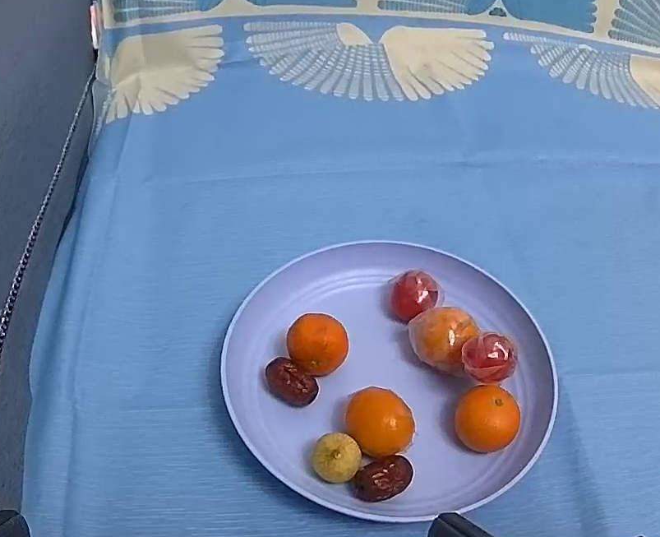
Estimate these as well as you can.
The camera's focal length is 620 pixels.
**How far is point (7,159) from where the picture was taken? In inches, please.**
14.7

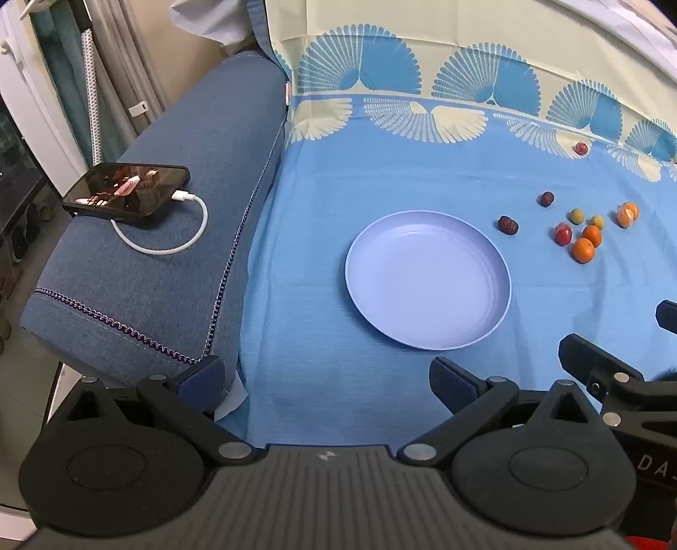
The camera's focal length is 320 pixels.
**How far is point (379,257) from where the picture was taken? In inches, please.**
15.1

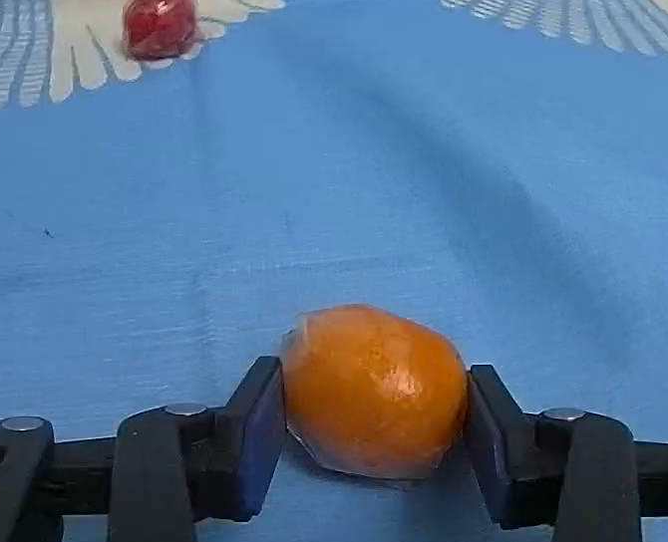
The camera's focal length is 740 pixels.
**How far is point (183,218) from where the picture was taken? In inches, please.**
8.7

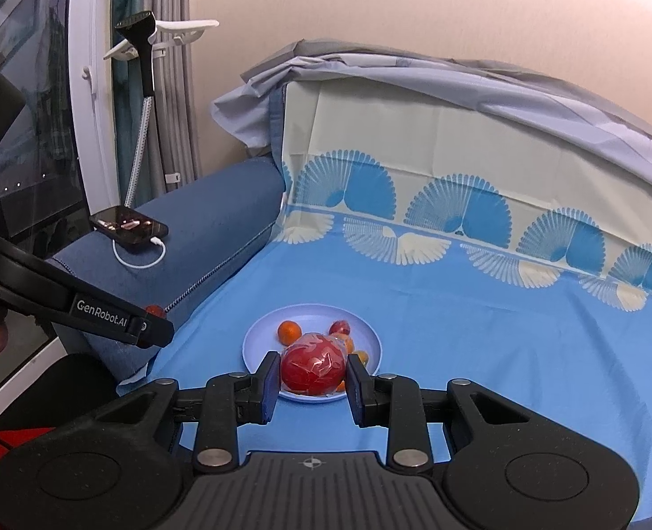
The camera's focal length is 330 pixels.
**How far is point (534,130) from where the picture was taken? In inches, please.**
25.2

